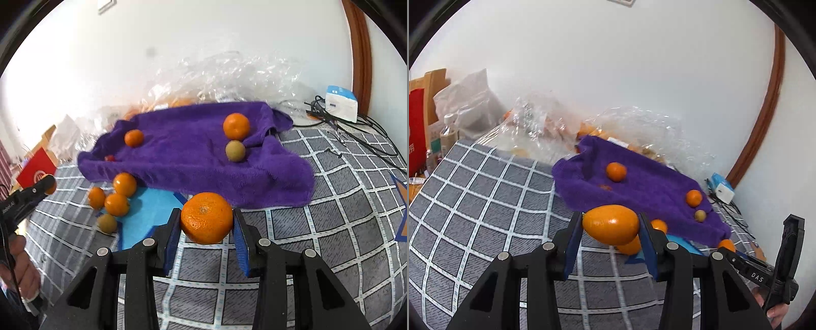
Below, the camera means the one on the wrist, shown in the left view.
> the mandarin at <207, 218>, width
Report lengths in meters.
Roughly 0.036 m.
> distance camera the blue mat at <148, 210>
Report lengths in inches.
That's 7.1 in.
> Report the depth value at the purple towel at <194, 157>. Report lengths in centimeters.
It's roughly 23.1 cm from the lens.
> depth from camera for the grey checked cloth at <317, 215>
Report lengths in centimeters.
Depth: 12.5 cm.
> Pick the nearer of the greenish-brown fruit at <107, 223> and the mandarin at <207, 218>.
The mandarin is the nearer one.
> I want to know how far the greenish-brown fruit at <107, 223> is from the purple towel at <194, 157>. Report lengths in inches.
Roughly 6.0 in.
